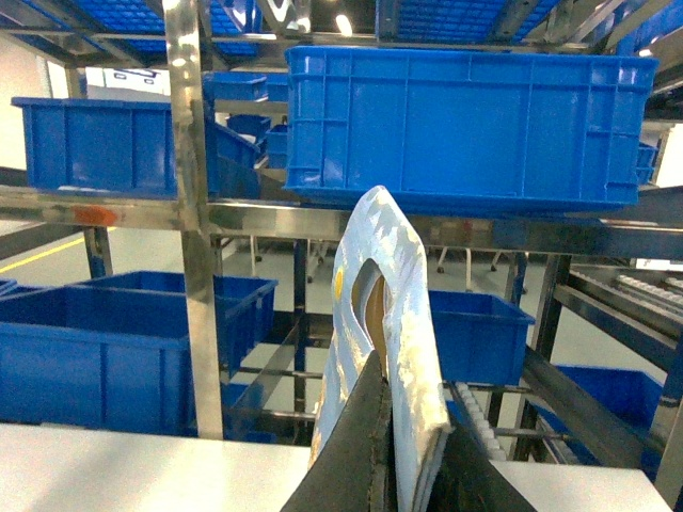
At what distance from the camera does the pale blue-white gift bag at pixel (394, 277) appear?
A: 3 centimeters
B: 6 centimeters
C: 10 centimeters
D: 2 centimeters
C
what depth is the table at pixel (128, 469) at
A: 57 centimeters
B: 436 centimeters
C: 221 centimeters
D: 112 centimeters
A
Depth reading at the spot at (395, 395)?
A: 24 centimeters
B: 8 centimeters
C: 4 centimeters
D: 14 centimeters
B
Please tell me the depth of the spot at (186, 139) as seen from the camera.
A: 50 centimeters
B: 97 centimeters
A
